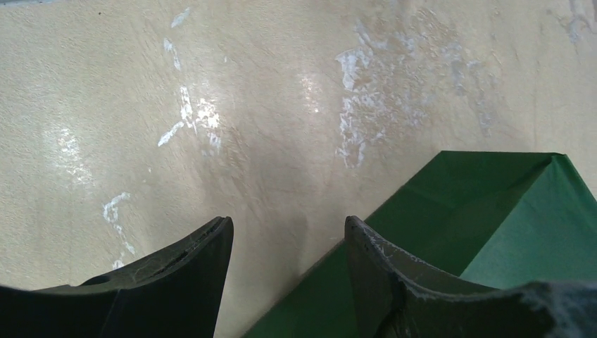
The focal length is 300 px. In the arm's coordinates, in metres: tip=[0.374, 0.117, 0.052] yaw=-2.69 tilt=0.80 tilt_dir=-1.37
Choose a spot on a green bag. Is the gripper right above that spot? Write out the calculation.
Green bag: pixel (503, 235)
Going straight down, the gripper lands at: (274, 206)
Gap right in the picture ≈ 0.110 m
Gap up in the picture ≈ -0.009 m
Picture right, in the arm's axes = (cos(yaw), sin(yaw)) = (cos(-2.69), sin(-2.69)) = (-0.900, -0.436)
Picture up, in the arm's axes = (-sin(yaw), cos(yaw)) = (0.436, -0.900)
Move = gap right · picture right + gap up · picture up = 0.110 · (-0.900, -0.436) + (-0.009) · (0.436, -0.900) = (-0.103, -0.040) m
Target = tip + move = (0.374, 0.117) + (-0.103, -0.040) = (0.271, 0.077) m
Distance to move = √((-0.103)² + (-0.040)²) = 0.110 m
Lined up (within 0.02 m)? 0.110 ≥ 0.02, so no
